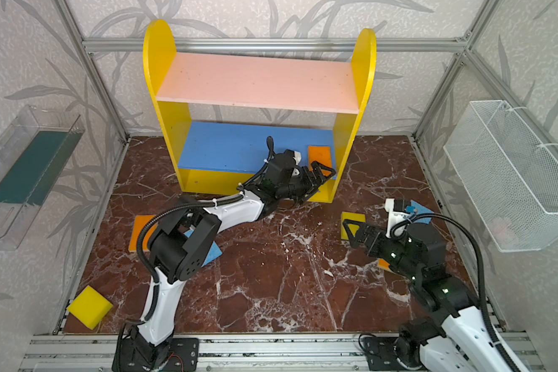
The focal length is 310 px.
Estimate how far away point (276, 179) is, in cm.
74.1
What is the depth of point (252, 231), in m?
0.971
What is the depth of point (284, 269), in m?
0.895
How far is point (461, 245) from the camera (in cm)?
97.4
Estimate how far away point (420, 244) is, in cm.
58.5
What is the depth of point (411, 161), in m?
1.162
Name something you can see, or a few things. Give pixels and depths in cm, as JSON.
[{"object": "white wire mesh basket", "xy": [519, 204], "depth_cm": 78.4}]
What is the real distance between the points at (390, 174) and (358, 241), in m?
0.513
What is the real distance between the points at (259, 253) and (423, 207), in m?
0.562
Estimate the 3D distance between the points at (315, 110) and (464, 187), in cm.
47.6
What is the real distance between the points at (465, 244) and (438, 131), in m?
0.418
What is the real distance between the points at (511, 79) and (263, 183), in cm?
72.8
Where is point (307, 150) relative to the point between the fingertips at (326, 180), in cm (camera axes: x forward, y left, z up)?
8.7, 4.0, 9.3
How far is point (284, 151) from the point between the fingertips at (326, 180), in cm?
14.8
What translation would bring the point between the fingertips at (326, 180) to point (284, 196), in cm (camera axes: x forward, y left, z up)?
-10.1, 13.0, -3.5
